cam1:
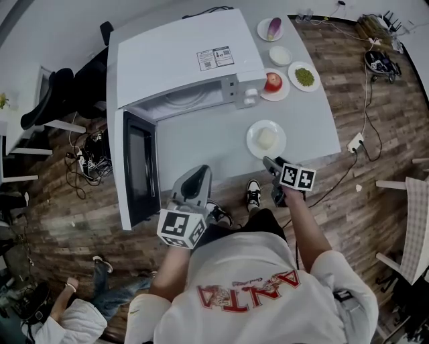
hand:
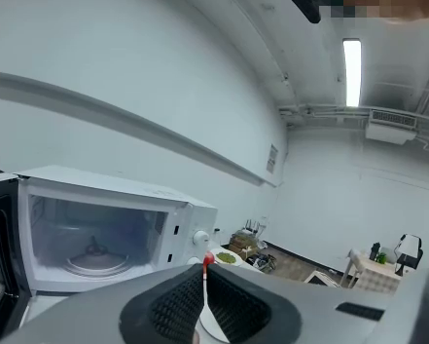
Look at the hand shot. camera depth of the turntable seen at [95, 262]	0.25 metres.
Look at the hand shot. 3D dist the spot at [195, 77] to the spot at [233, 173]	1.40 metres.
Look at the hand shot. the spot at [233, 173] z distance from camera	2.25 metres.
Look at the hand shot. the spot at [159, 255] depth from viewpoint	0.31 metres.
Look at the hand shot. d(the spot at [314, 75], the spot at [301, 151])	1.62 metres.
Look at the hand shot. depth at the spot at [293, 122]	3.15 metres.
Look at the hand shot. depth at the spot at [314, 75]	2.02 metres.
